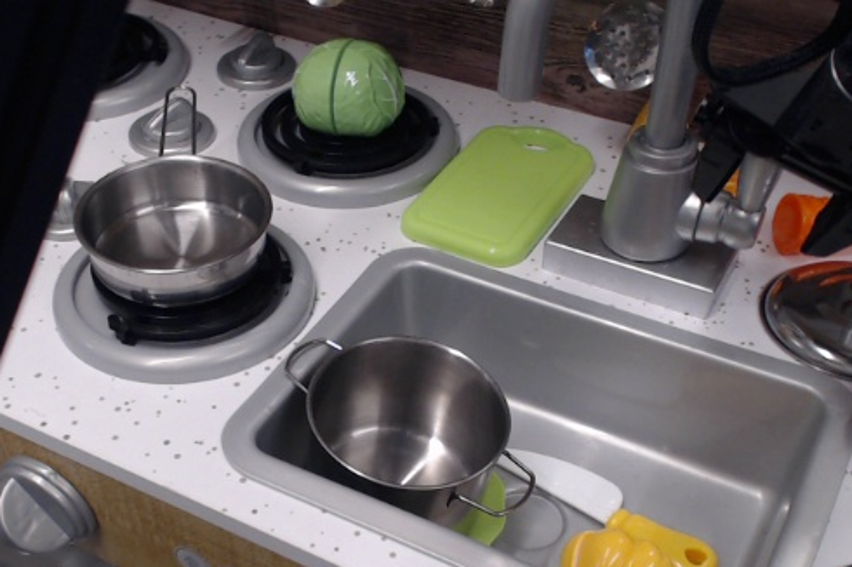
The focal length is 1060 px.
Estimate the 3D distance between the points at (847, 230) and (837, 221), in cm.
0.7
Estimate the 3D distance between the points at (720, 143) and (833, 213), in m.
0.07
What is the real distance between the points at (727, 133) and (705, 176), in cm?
3.1
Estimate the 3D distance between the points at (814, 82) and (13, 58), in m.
0.39
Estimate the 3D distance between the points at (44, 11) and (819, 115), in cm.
35.3
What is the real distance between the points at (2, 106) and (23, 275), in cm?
2.6
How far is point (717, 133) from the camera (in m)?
0.45
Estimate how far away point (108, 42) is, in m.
0.14
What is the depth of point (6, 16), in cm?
13.3
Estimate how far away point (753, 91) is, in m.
0.43
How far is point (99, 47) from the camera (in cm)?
14.3
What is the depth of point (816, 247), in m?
0.48
